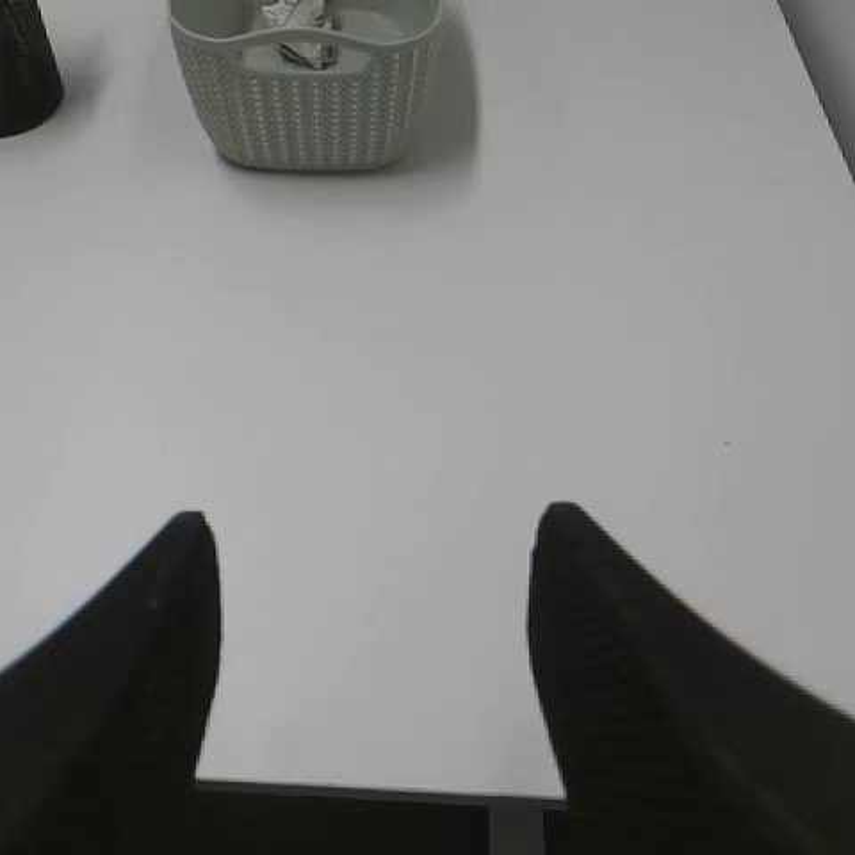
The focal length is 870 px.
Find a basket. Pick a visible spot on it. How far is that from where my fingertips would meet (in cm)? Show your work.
Where the fingertips would meet: pixel (380, 578), depth ≈ 12.1 cm
Basket: pixel (271, 114), depth ≈ 46.9 cm
Forward = object depth - fingertip depth = 46.9 - 12.1 = 34.8 cm
Right of the fingertips ≈ -6.1 cm
Down from the fingertips ≈ -17.5 cm
Straight-line distance = sqrt(forward^2 + right^2 + down^2) = sqrt(34.8^2 + (-6.1)^2 + (-17.5)^2) = 39.4 cm
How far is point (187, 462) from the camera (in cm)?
39.2
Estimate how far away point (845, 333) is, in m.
0.444
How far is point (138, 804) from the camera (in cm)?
8.4
